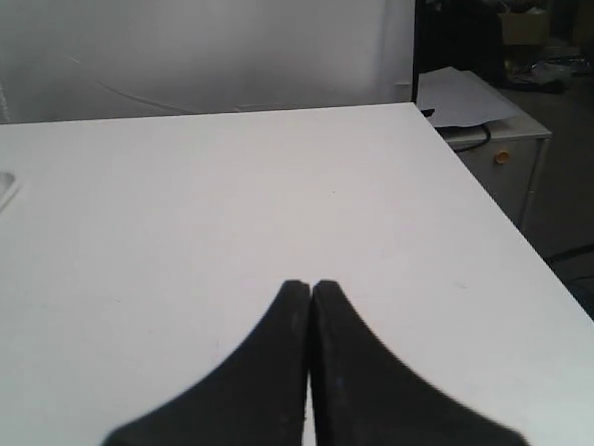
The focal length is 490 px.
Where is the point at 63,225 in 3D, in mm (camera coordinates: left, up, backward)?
(221, -2, -474)

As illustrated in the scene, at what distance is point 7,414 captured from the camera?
0.309 meters

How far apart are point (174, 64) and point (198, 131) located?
16.7cm

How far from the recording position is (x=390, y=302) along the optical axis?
386 mm

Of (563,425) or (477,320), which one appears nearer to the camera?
(563,425)

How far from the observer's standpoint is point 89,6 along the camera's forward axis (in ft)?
2.261

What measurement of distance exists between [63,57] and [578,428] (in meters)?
0.754

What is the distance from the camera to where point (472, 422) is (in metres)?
0.061

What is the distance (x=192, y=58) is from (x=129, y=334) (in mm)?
510

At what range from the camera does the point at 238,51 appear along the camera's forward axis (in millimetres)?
749

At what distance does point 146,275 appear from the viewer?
16.30 inches

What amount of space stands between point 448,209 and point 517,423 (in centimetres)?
23.4

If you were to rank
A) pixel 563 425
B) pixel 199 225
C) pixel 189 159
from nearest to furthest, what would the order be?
pixel 563 425
pixel 199 225
pixel 189 159

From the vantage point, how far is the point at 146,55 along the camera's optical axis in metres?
0.737

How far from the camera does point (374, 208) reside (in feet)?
1.625

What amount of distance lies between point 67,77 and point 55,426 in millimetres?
585

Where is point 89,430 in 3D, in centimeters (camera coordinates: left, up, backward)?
(12.2, -12.2, -30.0)

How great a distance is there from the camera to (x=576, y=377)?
0.328m

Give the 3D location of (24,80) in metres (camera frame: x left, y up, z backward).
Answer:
(0.401, 0.210, -0.732)

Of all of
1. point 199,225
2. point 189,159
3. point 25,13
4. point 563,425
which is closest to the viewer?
point 563,425

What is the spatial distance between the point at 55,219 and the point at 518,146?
940mm

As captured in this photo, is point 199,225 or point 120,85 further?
point 120,85

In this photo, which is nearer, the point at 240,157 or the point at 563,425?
the point at 563,425
